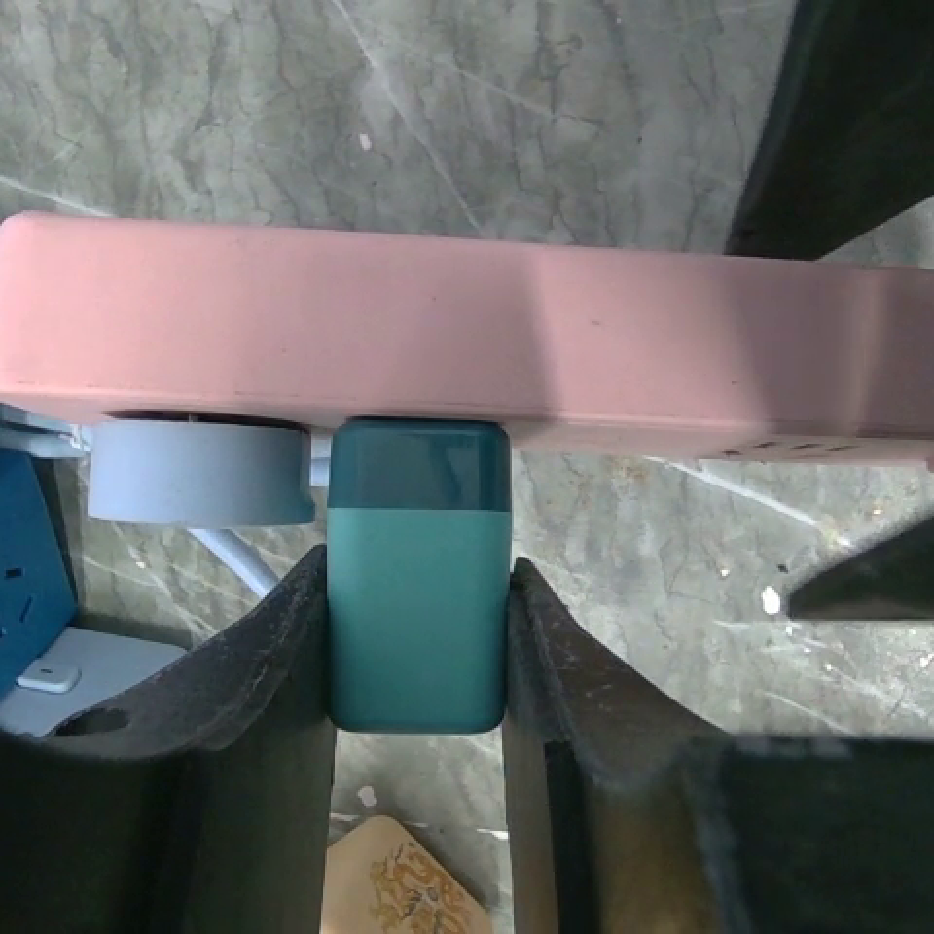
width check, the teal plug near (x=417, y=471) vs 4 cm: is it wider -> no
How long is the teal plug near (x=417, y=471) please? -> 4.3 cm
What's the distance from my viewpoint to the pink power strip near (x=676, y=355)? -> 12.2 cm
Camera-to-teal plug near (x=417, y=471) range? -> 11.9 cm
